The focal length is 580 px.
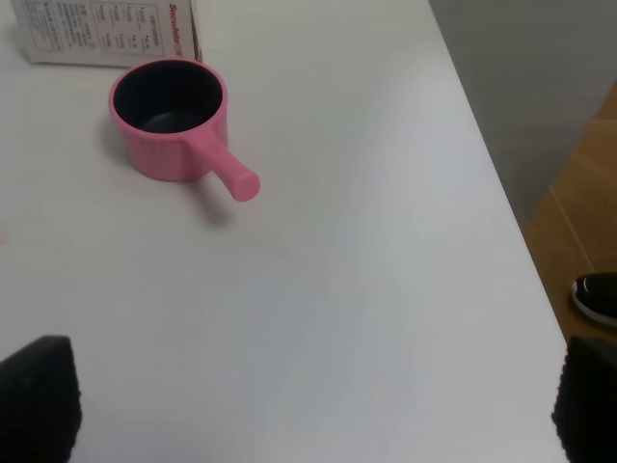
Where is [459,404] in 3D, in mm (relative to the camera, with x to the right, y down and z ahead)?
(95, 105, 362)

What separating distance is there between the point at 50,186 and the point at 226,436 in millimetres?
240

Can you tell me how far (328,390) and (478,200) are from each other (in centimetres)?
20.0

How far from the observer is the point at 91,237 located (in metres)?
0.424

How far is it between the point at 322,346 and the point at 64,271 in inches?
7.34

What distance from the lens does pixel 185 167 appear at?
44.3 cm

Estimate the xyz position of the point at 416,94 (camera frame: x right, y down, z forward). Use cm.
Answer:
(10.1, -12.9, 53.4)

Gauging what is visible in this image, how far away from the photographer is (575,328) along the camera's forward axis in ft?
3.853

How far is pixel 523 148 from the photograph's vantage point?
1.033 meters

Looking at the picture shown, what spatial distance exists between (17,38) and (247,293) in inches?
14.04

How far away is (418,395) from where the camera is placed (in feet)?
1.196

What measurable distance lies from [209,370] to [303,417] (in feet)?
0.216

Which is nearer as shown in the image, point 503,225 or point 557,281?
point 503,225

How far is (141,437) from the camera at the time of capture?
342mm

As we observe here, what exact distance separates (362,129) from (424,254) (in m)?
0.135

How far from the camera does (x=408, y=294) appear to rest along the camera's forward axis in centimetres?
40.8

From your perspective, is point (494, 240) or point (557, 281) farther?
point (557, 281)

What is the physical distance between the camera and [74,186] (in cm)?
45.1

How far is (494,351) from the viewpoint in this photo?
384 millimetres

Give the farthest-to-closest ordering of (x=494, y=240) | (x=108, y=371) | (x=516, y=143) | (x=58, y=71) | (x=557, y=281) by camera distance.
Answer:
(x=557, y=281), (x=516, y=143), (x=58, y=71), (x=494, y=240), (x=108, y=371)

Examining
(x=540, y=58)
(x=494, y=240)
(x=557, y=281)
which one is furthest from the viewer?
(x=557, y=281)

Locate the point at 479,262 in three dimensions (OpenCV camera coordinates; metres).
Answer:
(0.127, 0.020, 0.426)

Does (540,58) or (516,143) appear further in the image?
(516,143)
